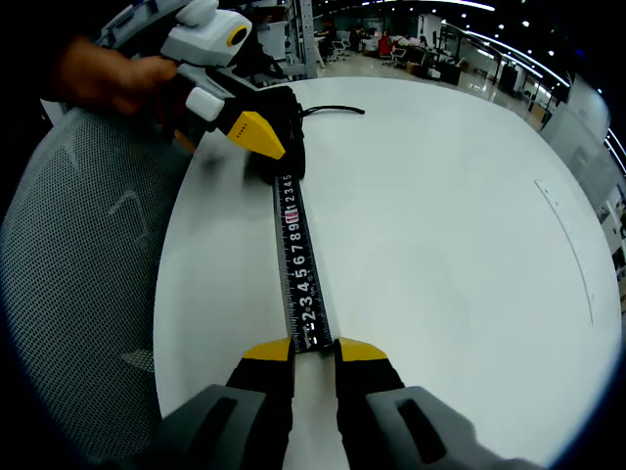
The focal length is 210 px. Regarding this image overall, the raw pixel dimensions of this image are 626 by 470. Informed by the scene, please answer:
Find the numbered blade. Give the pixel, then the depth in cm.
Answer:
[295,258], 14.0 cm

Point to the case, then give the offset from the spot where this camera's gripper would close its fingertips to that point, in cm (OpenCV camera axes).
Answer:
(289, 146), offset (-2.8, -14.7, 4.3)

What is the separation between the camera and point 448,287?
0.452ft

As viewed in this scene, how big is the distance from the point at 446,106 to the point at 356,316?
19.83 inches

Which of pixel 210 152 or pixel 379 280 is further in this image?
pixel 210 152

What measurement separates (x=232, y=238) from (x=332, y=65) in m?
4.372

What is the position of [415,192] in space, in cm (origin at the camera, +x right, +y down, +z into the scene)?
(10.1, -5.1, 18.9)

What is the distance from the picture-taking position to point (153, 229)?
194 millimetres

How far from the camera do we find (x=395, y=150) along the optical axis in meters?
0.228

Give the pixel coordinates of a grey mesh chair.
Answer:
[83,284]

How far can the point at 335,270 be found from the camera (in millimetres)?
153

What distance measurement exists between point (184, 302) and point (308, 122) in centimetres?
28.3

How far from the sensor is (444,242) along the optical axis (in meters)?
0.158

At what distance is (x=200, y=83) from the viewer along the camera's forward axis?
4.41 inches

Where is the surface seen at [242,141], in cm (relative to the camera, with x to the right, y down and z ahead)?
(-6.0, -8.2, 14.6)

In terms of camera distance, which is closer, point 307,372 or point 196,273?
point 307,372

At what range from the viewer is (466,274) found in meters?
0.141

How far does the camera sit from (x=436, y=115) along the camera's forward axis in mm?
296

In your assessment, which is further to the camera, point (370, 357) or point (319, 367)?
point (319, 367)

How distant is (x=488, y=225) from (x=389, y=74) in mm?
4005
